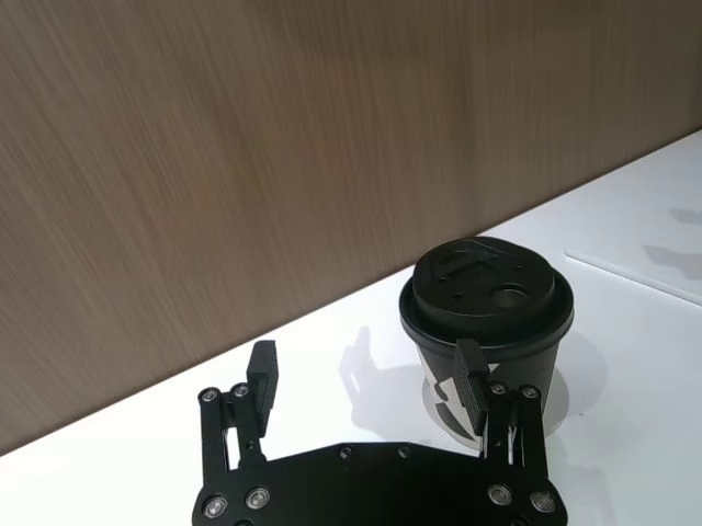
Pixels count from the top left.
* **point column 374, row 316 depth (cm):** 39.0
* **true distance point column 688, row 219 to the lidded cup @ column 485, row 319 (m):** 0.367
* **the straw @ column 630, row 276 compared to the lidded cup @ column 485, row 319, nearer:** lidded cup
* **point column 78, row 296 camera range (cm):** 31.9
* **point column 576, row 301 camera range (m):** 0.349
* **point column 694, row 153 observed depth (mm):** 565
